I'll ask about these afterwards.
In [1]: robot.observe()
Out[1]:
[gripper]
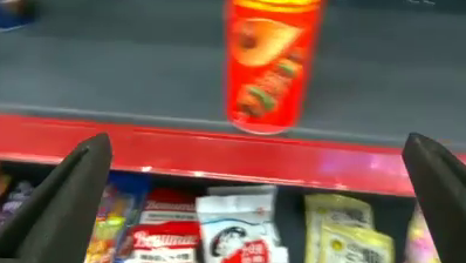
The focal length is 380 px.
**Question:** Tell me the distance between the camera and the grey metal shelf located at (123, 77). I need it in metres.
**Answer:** 0.391 m

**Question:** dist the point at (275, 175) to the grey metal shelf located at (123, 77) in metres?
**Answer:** 0.183 m

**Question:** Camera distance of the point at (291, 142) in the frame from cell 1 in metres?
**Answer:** 0.326 m

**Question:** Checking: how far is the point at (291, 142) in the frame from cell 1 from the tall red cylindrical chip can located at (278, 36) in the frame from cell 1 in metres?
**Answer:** 0.097 m

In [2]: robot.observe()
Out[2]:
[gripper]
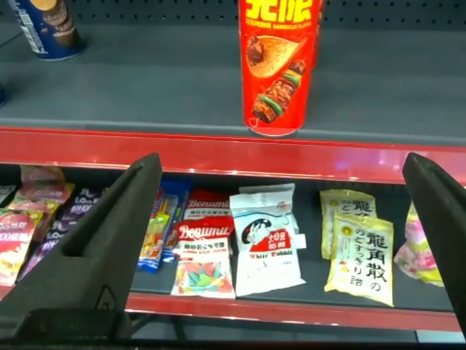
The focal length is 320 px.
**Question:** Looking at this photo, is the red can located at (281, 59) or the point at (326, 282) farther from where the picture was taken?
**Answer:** the point at (326, 282)

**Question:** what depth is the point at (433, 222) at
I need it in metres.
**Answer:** 0.108 m

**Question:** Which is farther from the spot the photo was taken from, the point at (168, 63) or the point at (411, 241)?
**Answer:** the point at (411, 241)

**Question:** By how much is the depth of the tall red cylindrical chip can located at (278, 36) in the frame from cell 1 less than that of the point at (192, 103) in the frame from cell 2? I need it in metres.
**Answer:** 0.103 m

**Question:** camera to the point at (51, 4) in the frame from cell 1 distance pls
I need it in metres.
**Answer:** 0.532 m

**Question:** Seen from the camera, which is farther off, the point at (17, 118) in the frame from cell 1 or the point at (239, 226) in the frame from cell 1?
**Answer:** the point at (239, 226) in the frame from cell 1

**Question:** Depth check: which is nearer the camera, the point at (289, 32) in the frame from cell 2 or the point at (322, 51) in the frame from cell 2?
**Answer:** the point at (289, 32) in the frame from cell 2

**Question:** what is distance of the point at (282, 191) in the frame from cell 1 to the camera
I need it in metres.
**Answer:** 0.814 m

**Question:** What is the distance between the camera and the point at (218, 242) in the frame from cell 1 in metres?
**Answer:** 0.666 m

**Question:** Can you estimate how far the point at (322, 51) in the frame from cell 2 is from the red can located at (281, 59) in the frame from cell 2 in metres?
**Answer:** 0.234 m

